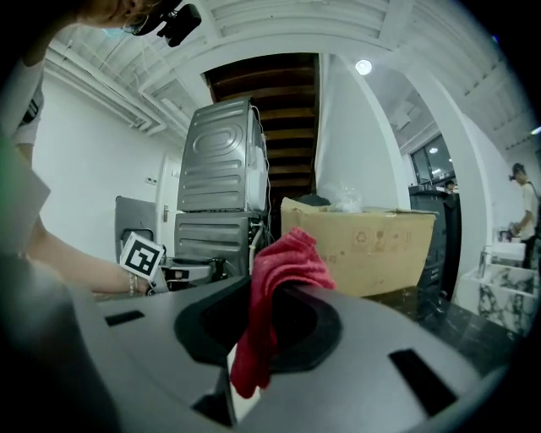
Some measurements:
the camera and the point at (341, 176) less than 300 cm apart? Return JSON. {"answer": true}
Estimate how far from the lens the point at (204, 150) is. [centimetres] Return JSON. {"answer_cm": 71.7}
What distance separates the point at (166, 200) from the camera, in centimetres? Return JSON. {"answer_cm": 197.6}
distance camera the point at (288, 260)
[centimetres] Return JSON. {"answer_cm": 9.5}
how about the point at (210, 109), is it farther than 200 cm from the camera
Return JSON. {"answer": false}
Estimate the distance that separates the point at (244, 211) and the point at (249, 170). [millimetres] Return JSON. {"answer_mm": 236}
